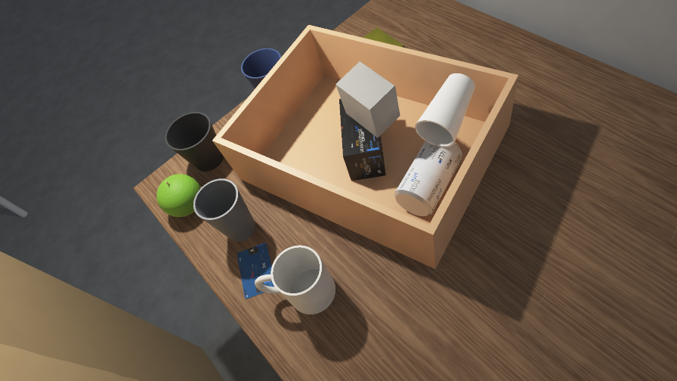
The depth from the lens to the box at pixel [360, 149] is 72.0 centimetres.
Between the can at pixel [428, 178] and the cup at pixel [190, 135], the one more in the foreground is the can.
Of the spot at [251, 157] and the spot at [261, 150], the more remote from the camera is the spot at [261, 150].
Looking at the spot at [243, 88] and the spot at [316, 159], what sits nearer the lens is the spot at [316, 159].
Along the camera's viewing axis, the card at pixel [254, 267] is 73.4 centimetres out.
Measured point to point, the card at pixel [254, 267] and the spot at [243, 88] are 146.1 centimetres apart.
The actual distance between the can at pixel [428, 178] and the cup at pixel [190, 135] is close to 47.4 centimetres.
